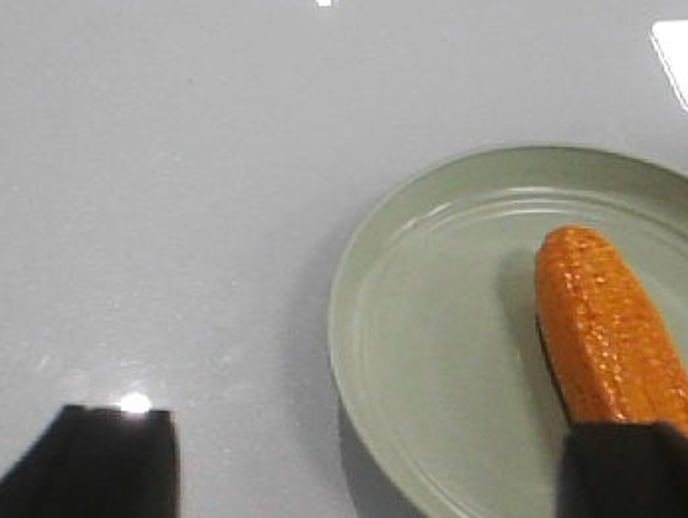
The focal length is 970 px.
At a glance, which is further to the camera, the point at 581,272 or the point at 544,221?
the point at 544,221

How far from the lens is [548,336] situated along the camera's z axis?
0.354 meters

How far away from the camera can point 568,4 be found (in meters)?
0.532

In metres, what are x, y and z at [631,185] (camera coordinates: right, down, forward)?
(0.124, -0.032, 0.415)

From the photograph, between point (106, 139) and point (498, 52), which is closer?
point (106, 139)

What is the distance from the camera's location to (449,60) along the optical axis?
494 mm

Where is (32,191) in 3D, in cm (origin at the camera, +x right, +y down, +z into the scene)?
(-13.3, -2.9, 42.2)

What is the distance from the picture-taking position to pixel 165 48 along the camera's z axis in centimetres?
48.7

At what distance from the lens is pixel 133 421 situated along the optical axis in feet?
0.343

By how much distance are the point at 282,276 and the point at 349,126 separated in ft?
0.317

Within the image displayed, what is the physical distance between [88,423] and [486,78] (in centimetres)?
41.1

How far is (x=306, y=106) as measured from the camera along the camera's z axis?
46.6 centimetres

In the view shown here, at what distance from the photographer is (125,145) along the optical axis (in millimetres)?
442

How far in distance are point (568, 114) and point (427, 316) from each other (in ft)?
0.506

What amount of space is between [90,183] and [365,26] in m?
0.171

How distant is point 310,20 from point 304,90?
55 millimetres

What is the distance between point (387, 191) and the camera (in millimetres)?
393

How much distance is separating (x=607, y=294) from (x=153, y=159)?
210 millimetres

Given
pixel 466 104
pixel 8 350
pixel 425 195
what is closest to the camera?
pixel 8 350

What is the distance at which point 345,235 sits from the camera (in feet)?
1.363

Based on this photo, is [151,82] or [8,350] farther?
[151,82]

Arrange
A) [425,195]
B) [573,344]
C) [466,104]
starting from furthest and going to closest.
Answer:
[466,104] > [425,195] > [573,344]

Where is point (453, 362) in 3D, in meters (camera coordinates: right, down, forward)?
(0.041, 0.039, 0.367)
